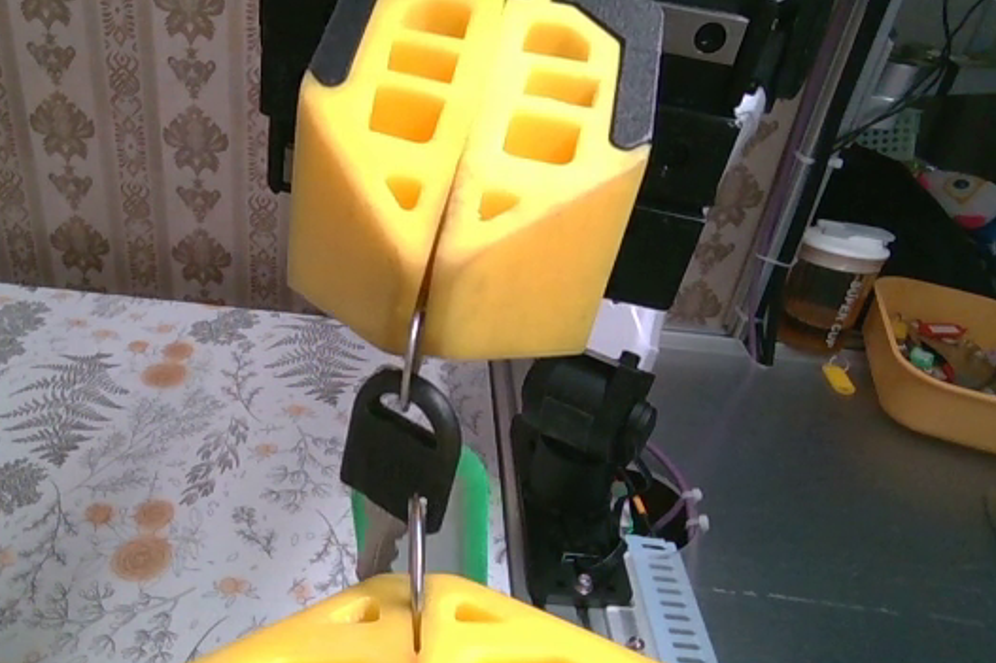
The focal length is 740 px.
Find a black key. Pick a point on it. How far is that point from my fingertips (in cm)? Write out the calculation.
Where the fingertips would meet: pixel (415, 610), depth ≈ 9.4 cm
Black key: pixel (392, 461), depth ≈ 10.1 cm
Forward = object depth - fingertip depth = 10.1 - 9.4 = 0.7 cm
Right of the fingertips ≈ -0.3 cm
Down from the fingertips ≈ -1.8 cm
Straight-line distance = √(forward² + right² + down²) = √(0.7² + (-0.3)² + (-1.8)²) = 2.0 cm
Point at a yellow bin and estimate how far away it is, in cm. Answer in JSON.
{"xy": [944, 410], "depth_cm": 67.2}
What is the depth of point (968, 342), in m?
0.818
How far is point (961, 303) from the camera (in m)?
0.834
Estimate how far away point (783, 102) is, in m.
0.717
